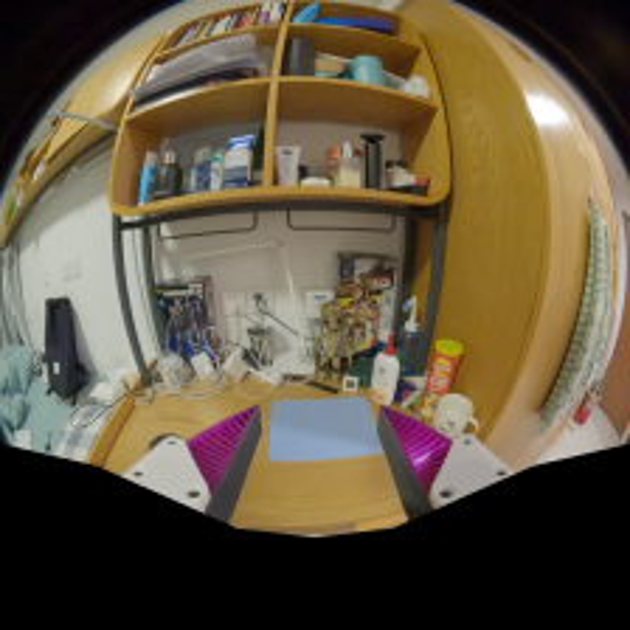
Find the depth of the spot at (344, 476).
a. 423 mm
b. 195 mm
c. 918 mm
a. 423 mm
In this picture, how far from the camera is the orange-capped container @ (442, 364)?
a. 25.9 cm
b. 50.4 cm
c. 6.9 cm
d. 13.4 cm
b. 50.4 cm
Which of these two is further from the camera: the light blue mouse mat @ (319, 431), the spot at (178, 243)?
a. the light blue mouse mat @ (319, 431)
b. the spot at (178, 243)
b. the spot at (178, 243)
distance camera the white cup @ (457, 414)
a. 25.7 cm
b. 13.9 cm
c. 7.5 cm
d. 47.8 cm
d. 47.8 cm
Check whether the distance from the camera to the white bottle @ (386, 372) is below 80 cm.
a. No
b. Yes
b. Yes
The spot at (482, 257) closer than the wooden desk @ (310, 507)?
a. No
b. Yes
a. No
